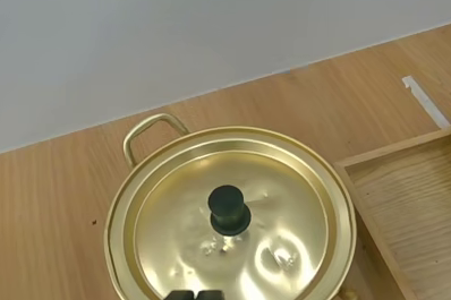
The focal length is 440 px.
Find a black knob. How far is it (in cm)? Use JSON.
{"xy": [229, 211], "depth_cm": 27.4}
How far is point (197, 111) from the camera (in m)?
0.460
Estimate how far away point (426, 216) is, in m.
0.365
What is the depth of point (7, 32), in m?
0.350
